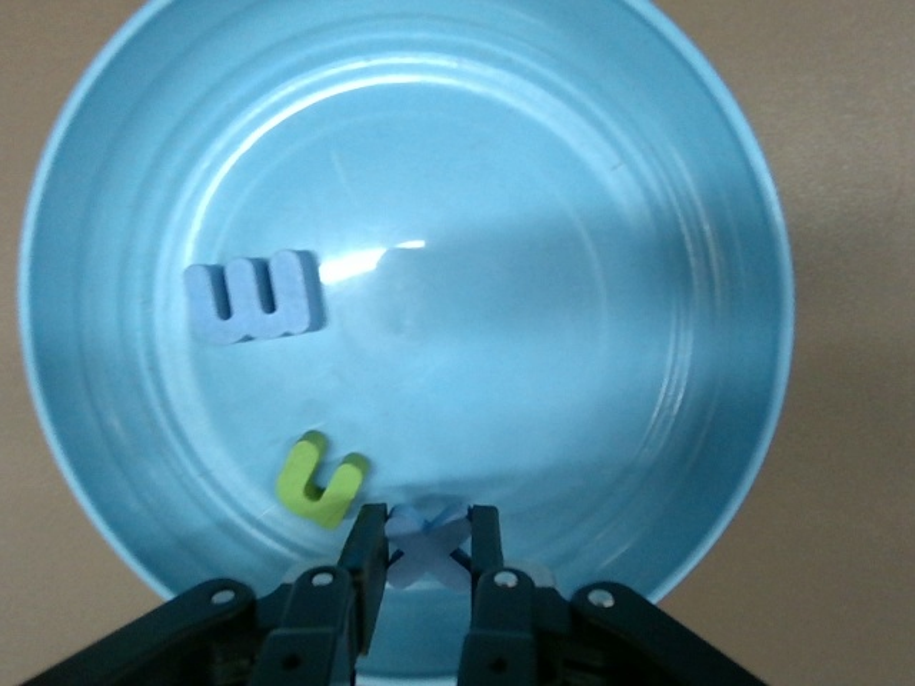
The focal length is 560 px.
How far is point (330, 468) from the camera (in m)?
0.17
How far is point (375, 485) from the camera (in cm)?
17.1
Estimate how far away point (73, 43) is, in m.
0.16
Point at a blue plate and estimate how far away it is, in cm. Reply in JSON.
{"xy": [525, 189], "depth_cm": 15.5}
